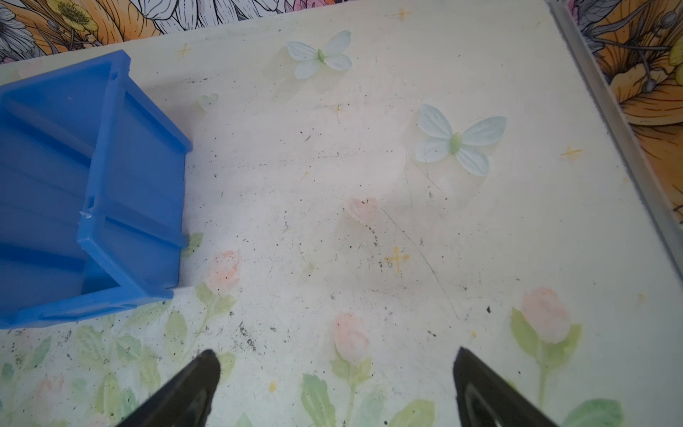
Input: what is the distance from camera to point (52,151) minus the distance to point (373,324)
Output: 2.0 inches
Input: Is point (572,390) farther from the camera than point (508,164), or is it the other way around?
Output: point (508,164)
Input: Point (183,67) vs point (481,232): is the first one nearer the camera? Write 1 for yes and 0 for no.
Output: 0
Input: Would you say point (300,355) lies more than 20 inches from where the camera is? Write 1 for yes and 0 for no.
Output: 0
Input: What's the length of the vector from point (52,151) to point (183,67)?
Output: 8.7 inches
Input: What distance is there between point (572,390) and point (508,164)?
Output: 8.4 inches
